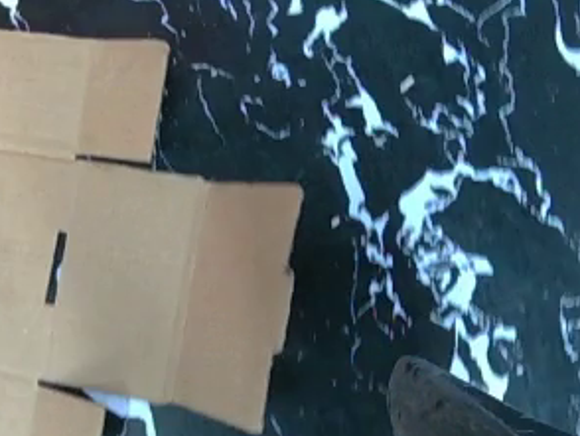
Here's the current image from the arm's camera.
<question>What distance separates point <557, 26> from point <60, 192>?
(1) 7.8 inches
(2) 15.5 inches</question>
<answer>1</answer>
<question>Distance of point <557, 26> from the lens?
(1) 7.6 inches
(2) 12.1 inches</question>
<answer>2</answer>
<question>How far is point <358, 419> from me, looking through this camera?
(1) 5.9 inches
(2) 1.6 inches
(3) 3.1 inches
(4) 11.4 inches</question>
<answer>4</answer>
<question>distance from camera to point <2, 42>?
(1) 22.4 inches
(2) 12.4 inches</question>
<answer>2</answer>
<question>what is distance between point <198, 194> and point <356, 156>
(1) 9.0 inches
(2) 17.2 inches
(3) 4.7 inches
(4) 2.4 inches</question>
<answer>4</answer>
<question>For the log: distance between point <2, 42> and point <48, 188>?
(1) 5.5 inches
(2) 12.0 inches
(3) 2.6 inches</question>
<answer>3</answer>
